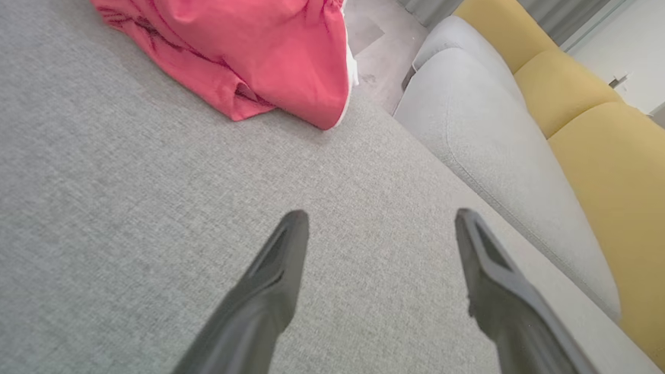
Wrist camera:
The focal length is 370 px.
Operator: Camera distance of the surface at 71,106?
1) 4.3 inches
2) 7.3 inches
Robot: 2)
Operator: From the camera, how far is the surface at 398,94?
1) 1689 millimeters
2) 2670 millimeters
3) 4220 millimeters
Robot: 1)
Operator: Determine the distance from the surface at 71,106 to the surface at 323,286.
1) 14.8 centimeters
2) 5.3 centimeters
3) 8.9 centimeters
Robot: 1)
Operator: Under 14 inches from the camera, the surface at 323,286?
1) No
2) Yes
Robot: 2)
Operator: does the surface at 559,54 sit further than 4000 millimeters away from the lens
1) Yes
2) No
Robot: 2)
